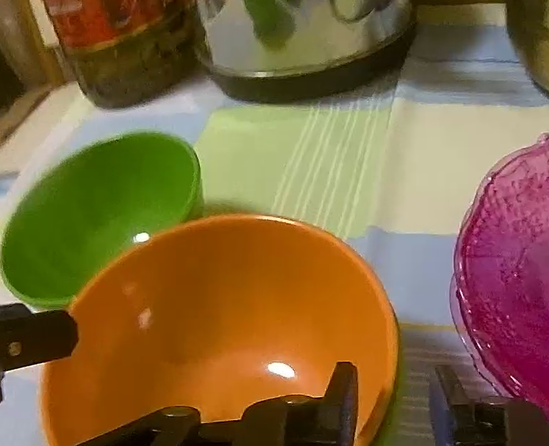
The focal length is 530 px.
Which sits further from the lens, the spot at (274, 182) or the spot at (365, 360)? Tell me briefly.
Looks like the spot at (274, 182).

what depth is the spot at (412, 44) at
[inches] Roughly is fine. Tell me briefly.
About 20 inches from the camera.

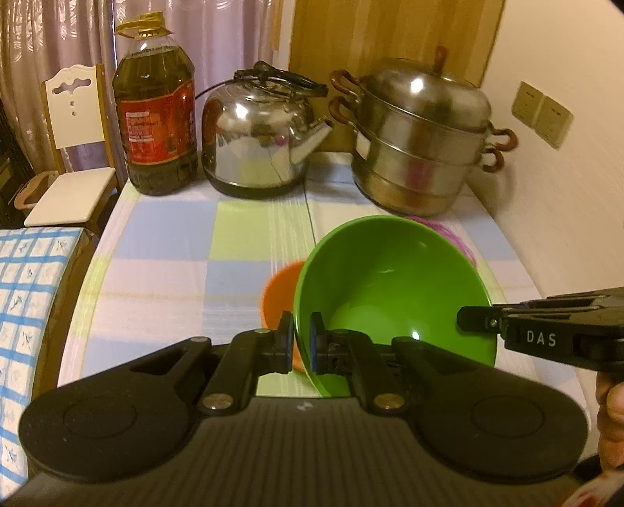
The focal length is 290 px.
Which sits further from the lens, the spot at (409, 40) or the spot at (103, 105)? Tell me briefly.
Looks like the spot at (103, 105).

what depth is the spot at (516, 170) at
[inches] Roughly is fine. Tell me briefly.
About 22 inches from the camera.

